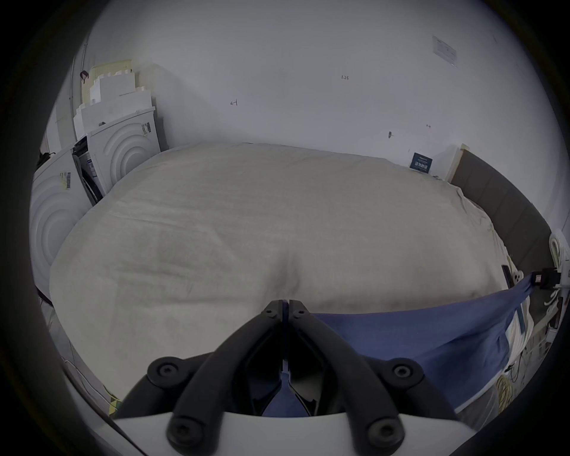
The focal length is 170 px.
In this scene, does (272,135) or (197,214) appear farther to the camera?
(272,135)

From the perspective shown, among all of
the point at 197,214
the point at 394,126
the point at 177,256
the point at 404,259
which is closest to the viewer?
the point at 177,256

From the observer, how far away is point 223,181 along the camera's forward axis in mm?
521

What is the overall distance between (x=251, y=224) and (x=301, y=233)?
0.378ft

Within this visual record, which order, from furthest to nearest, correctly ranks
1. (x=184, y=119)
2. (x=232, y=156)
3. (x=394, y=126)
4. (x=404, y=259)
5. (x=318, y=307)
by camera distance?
(x=184, y=119) > (x=394, y=126) > (x=232, y=156) > (x=404, y=259) > (x=318, y=307)

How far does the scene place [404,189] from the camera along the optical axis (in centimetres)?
58.5

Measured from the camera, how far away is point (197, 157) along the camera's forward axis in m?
0.701

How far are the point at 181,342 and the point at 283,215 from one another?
1.108 ft

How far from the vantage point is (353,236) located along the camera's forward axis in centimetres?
36.6

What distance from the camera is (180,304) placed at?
8.98 inches

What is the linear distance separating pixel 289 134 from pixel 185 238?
2.871 ft

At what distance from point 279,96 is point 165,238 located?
93.3cm

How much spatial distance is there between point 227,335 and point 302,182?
47.7cm

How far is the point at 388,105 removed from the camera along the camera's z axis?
0.688 m

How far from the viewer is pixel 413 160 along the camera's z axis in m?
0.865

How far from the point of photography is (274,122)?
885 millimetres

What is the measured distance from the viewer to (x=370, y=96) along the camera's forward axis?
68.3 centimetres

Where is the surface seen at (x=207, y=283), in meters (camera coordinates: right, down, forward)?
(-0.137, 0.095, 0.264)

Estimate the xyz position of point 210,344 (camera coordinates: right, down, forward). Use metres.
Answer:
(-0.109, 0.168, 0.191)

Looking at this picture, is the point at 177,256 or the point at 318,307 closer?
the point at 318,307

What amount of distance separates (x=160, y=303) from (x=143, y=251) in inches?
5.91

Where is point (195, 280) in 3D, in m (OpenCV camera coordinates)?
(-0.161, 0.093, 0.265)

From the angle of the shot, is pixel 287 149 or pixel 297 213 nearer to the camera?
pixel 297 213
